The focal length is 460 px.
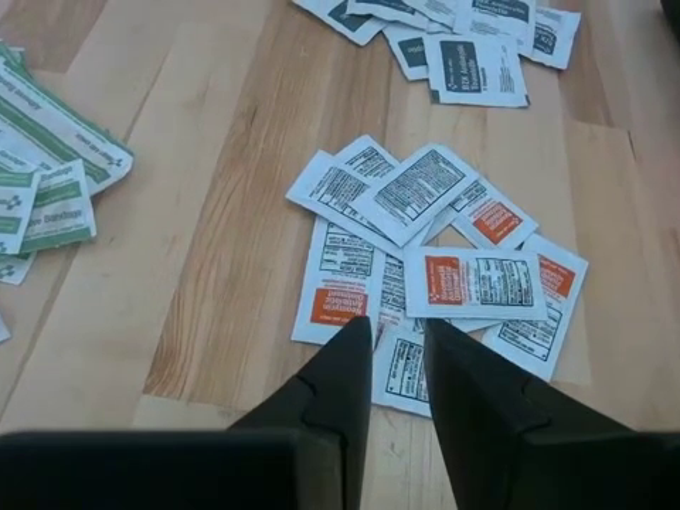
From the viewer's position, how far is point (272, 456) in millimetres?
36

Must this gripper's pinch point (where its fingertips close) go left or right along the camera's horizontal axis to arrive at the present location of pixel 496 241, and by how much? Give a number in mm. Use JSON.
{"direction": "right", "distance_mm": 59}

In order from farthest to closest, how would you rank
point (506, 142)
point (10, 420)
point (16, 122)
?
point (506, 142)
point (16, 122)
point (10, 420)

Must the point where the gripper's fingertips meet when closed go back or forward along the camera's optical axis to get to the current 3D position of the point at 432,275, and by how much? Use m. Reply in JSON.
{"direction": "forward", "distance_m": 0.087}

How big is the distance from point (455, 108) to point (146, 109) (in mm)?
160

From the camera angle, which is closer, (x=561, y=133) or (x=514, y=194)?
(x=514, y=194)

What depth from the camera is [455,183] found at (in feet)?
0.725

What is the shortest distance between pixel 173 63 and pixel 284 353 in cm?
16.7

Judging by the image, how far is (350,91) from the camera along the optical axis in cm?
24.8

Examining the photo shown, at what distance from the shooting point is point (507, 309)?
194mm

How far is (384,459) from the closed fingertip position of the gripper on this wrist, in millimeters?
80

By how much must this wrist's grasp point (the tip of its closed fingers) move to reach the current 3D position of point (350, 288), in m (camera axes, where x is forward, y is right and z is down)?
(0.084, -0.009, -0.005)

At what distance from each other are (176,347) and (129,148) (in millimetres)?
101

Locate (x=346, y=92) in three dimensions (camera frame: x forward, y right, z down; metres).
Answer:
(0.247, 0.004, -0.087)

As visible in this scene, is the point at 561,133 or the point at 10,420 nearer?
the point at 10,420

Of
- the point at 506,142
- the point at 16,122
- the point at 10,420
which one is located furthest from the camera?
the point at 506,142

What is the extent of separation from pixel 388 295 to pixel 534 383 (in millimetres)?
121

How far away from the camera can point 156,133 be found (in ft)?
0.733

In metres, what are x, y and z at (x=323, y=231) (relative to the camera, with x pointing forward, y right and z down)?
(0.204, -0.007, -0.010)

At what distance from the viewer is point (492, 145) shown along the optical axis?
23.9 cm

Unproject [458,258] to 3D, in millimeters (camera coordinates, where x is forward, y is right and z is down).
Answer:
(201, 52, 2)

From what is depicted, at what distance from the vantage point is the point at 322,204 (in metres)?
0.208

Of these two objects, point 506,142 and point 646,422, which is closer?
point 646,422

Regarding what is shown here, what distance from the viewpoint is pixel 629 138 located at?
0.825 feet

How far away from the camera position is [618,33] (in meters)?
0.293

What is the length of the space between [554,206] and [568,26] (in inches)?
5.60

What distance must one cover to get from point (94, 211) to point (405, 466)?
165 millimetres
